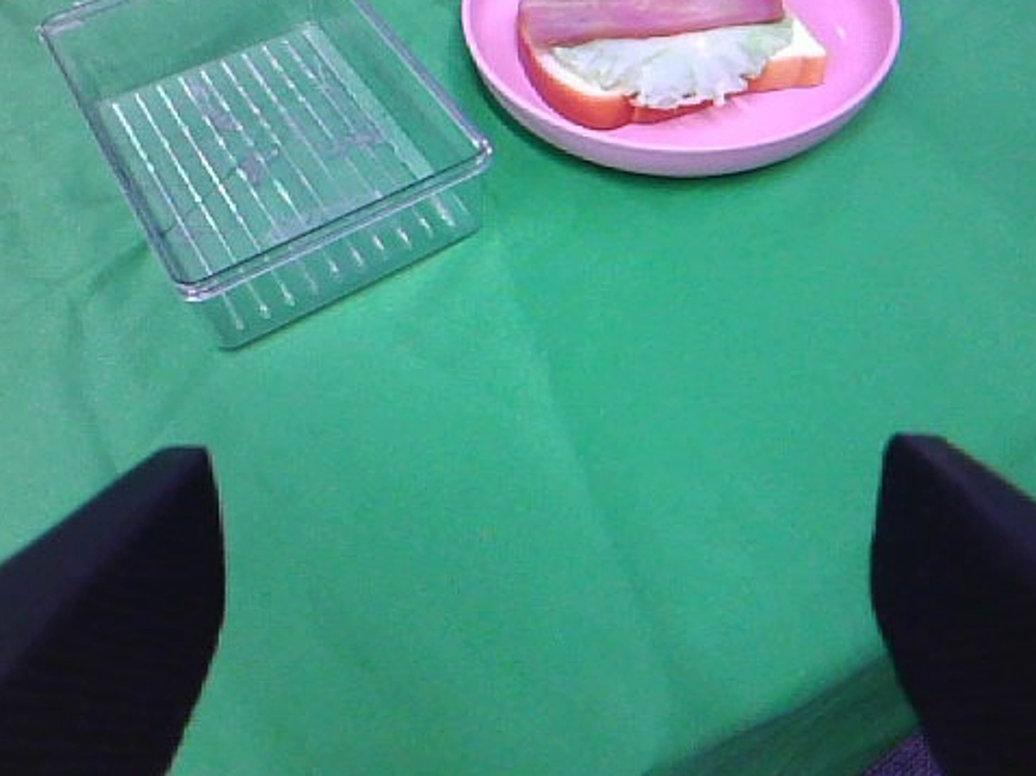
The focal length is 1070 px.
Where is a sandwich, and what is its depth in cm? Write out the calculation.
Location: (657, 31)
Edges: (523, 63), (783, 1)
Span in the image = sqrt((783 - 523)^2 + (63 - 1)^2) = 267 px
True span: about 12.9 cm
Depth = focal length * true span / span in the image = 1070 * 12.9 / 267 = 51.7 cm
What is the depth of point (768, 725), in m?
0.343
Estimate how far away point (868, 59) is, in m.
0.509
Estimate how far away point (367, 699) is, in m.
0.342
